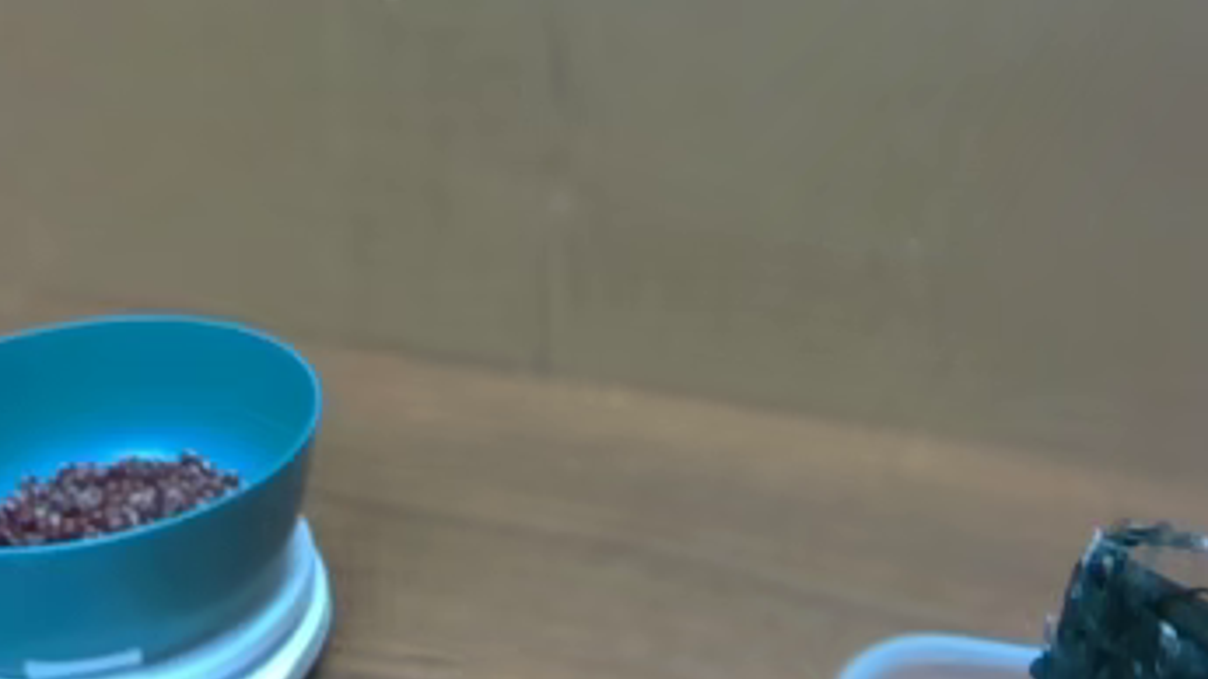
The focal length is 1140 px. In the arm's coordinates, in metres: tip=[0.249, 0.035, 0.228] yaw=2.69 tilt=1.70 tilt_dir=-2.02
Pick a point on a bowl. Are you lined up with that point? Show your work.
Bowl: pixel (92, 390)
Where the gripper would land if it went straight down: below the picture
Gap right in the picture ≈ -0.175 m
Gap up in the picture ≈ 0.352 m
Picture right, in the arm's axes = (cos(yaw), sin(yaw)) = (cos(2.69), sin(2.69)) = (-0.900, 0.436)
Picture up, in the arm's axes = (-sin(yaw), cos(yaw)) = (-0.436, -0.900)
Move = gap right · picture right + gap up · picture up = -0.175 · (-0.900, 0.436) + 0.352 · (-0.436, -0.900) = (0.004, -0.393) m
Target = tip + move = (0.249, 0.035) + (0.004, -0.393) = (0.253, -0.358) m
Length of the move = √(0.004² + (-0.393)²) = 0.393 m
Lined up (within 0.02 m)? 0.393 ≥ 0.02, so no
